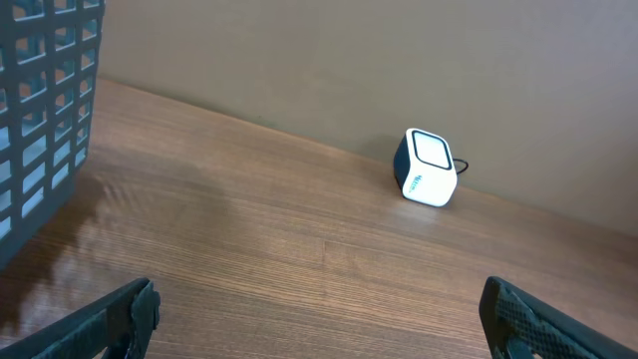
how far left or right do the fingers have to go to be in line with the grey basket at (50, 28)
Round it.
left 17 cm
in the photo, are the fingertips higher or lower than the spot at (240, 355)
higher
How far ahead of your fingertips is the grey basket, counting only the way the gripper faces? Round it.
15 cm
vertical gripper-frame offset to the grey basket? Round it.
up 7 cm
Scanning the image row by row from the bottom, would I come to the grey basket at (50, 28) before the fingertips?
no
